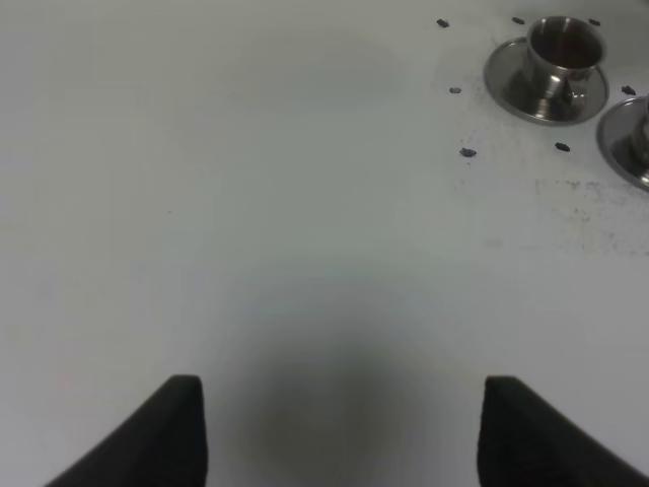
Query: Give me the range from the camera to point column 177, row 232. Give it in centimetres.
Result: 39.1 cm.
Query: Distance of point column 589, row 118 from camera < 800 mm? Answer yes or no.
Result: Yes.
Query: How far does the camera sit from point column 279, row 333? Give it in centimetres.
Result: 35.7 cm.
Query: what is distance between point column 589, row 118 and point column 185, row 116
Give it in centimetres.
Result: 29.7 cm.
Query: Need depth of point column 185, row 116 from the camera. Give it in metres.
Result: 0.447 m.
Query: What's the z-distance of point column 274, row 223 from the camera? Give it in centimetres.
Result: 39.9 cm.
